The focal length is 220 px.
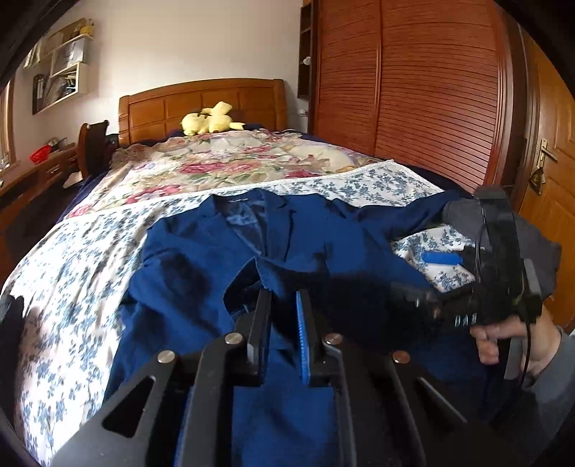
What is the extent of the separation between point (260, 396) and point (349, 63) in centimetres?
158.1

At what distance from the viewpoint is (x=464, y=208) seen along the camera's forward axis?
40.1cm

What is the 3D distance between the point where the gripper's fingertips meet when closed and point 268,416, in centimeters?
11.9

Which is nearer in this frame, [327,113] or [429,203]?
[429,203]

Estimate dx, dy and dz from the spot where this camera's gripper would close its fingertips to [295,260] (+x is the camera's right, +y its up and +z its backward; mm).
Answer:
(18, -1, -242)

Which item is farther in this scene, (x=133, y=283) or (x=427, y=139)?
(x=427, y=139)

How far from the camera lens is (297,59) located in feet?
5.178

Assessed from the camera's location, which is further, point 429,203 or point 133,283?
point 429,203

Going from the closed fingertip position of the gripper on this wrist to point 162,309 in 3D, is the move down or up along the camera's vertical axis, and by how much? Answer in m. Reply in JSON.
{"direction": "down", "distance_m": 0.058}

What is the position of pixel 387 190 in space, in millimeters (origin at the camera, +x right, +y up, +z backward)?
(325, 159, -642)

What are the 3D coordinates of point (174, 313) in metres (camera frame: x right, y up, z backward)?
(-0.144, -0.095, -0.248)

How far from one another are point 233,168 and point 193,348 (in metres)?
0.804

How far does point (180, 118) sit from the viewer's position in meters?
1.421

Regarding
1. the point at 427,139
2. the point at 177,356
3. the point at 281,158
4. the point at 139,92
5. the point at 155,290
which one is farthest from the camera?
the point at 139,92

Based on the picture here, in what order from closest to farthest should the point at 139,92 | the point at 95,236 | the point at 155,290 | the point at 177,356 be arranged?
the point at 177,356 → the point at 155,290 → the point at 95,236 → the point at 139,92

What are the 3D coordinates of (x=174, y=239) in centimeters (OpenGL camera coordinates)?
(-21.7, 0.1, -39.5)

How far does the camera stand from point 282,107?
5.681 feet

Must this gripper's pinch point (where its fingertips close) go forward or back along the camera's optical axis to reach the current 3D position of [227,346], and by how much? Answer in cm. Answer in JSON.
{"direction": "back", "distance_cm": 5.9}

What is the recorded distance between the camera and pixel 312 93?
1439 mm

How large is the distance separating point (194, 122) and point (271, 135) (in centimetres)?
59.1

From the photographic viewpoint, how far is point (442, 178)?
0.654m

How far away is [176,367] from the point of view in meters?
0.061

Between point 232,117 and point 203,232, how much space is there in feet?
5.052

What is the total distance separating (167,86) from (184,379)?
1.997 meters

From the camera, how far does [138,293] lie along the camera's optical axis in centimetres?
26.8

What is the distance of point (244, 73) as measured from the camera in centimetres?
150.8

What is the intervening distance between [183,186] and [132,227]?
0.278m
